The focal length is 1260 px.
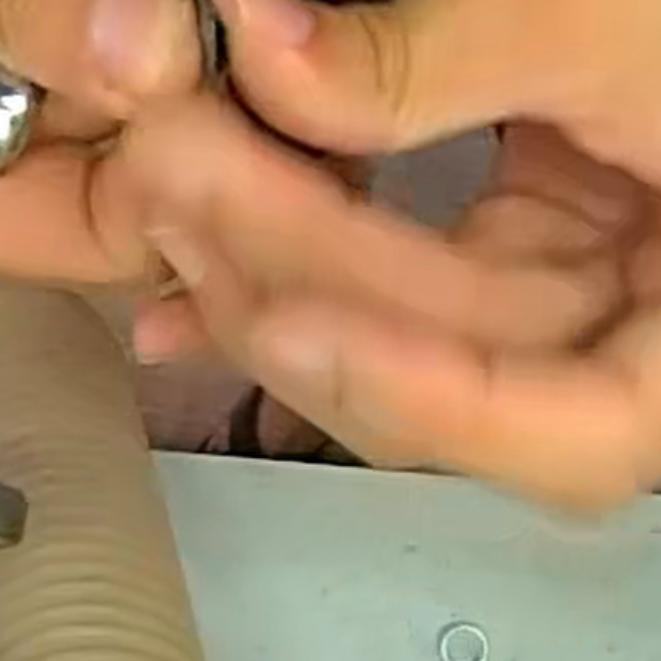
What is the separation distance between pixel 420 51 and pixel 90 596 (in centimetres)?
33.1

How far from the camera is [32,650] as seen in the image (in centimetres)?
42.9

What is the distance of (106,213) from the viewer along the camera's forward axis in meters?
0.190

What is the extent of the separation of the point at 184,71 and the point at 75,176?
0.123 feet

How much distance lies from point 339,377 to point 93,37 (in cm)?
6.0

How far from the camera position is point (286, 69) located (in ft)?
0.550

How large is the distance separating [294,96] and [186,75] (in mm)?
14

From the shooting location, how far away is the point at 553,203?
21.6 cm

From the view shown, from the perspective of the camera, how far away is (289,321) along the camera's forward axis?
145 mm

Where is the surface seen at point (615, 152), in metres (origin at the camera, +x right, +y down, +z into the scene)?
(0.041, -0.025, 0.180)

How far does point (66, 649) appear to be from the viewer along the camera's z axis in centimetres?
42.8

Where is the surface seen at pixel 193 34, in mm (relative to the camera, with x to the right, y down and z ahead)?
(-17, -38, 166)

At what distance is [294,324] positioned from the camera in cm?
14.4

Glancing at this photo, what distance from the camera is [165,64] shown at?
6.56 inches

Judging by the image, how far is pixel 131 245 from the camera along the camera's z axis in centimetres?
19.0

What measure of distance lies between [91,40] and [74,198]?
0.032 meters

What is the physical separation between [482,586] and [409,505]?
6.3 centimetres

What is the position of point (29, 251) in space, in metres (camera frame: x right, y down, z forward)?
(-0.045, -0.012, 0.195)
